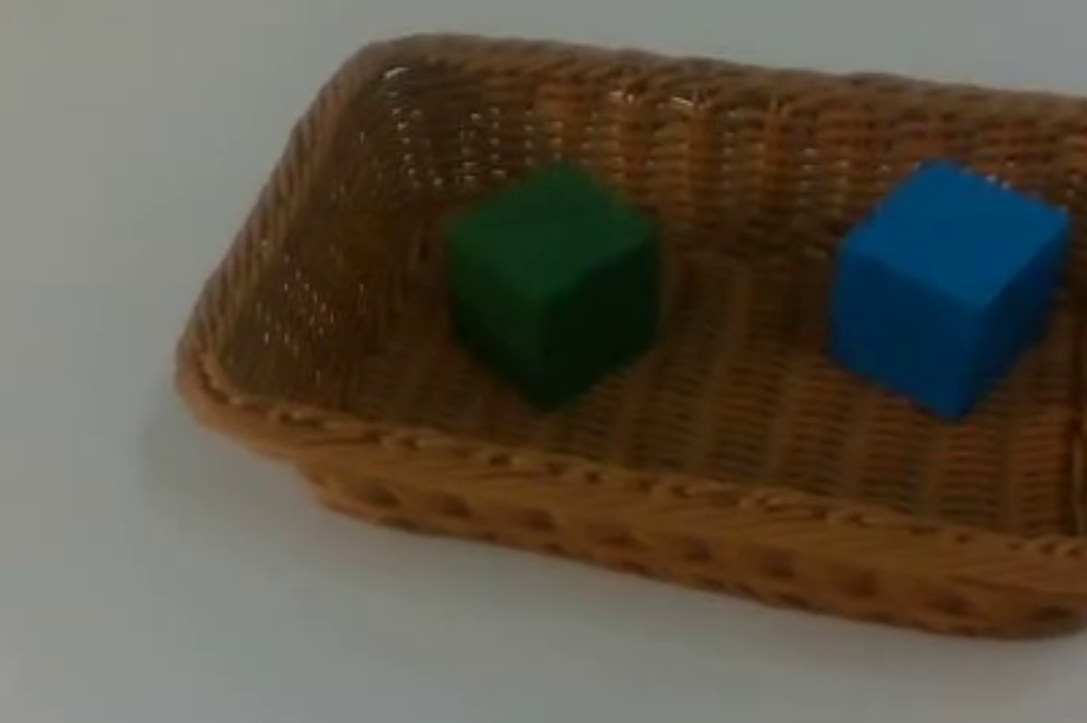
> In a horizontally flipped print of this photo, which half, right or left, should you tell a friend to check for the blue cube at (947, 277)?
left
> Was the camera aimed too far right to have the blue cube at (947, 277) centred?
no
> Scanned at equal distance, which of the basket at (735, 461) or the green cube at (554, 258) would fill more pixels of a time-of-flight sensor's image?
the basket
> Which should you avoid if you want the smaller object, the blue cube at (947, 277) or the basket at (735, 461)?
the basket
